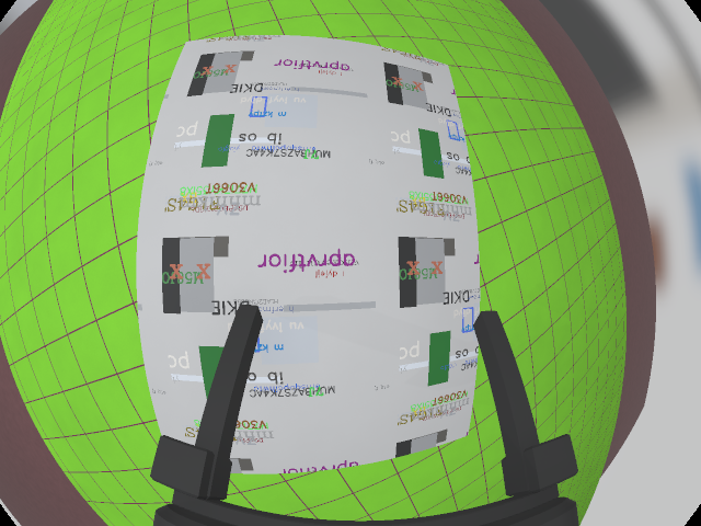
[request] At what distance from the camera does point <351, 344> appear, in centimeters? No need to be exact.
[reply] 14 centimeters
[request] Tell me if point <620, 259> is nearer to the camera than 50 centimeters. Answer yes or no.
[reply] Yes
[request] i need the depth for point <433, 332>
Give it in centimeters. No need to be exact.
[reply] 15 centimeters
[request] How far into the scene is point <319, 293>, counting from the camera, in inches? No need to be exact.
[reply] 5 inches
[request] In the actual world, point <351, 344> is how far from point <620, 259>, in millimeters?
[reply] 393 millimeters
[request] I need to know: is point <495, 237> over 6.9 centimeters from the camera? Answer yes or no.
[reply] Yes
